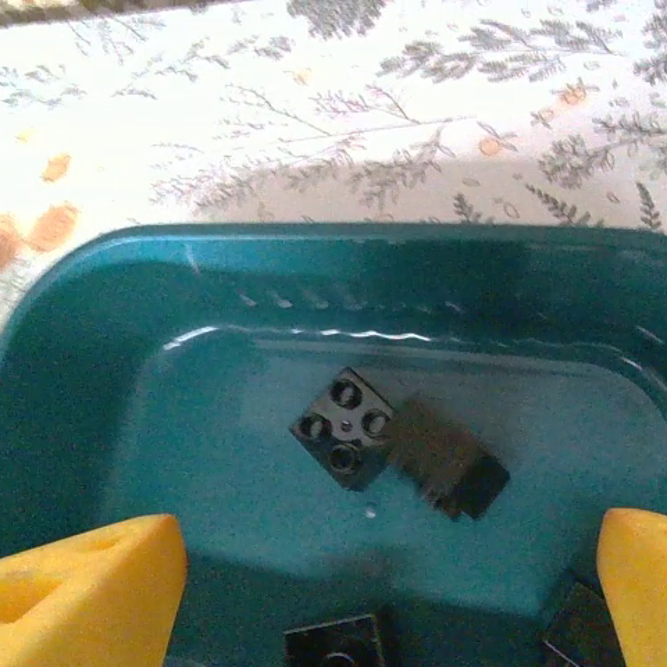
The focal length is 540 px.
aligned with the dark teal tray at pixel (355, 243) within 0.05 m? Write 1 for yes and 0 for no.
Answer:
1
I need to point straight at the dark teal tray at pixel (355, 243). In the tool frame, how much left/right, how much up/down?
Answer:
left: 0.009 m / up: 0.027 m
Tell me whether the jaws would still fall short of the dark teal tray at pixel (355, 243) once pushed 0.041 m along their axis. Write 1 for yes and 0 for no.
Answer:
1
